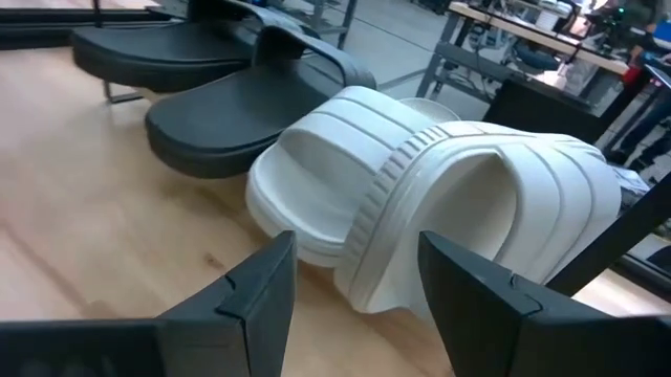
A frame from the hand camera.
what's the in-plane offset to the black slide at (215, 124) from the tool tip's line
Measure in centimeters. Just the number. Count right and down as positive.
-9.3, -1.2
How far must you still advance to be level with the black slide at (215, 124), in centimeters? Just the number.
14.3
